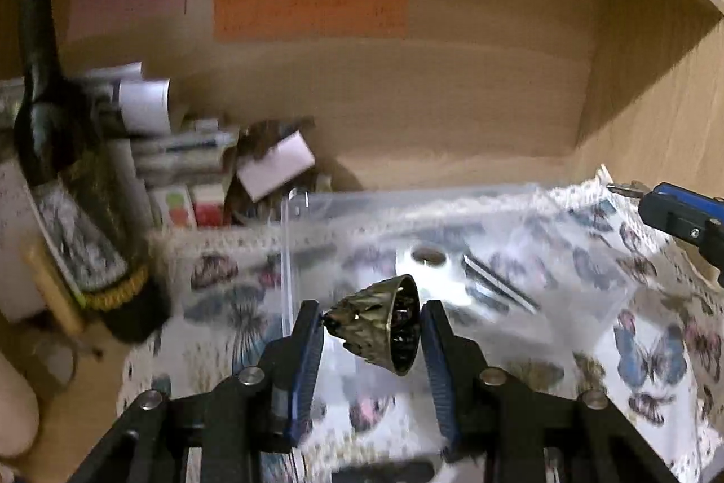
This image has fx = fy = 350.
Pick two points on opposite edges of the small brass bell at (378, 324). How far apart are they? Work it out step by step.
True size ≈ 3.6 cm
Opposite edges: (362, 289), (402, 376)
Size in pixels = √((402 - 362)² + (376 - 289)²) = 96 px
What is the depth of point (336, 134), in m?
0.392
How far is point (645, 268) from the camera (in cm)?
34.0
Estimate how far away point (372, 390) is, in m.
0.221
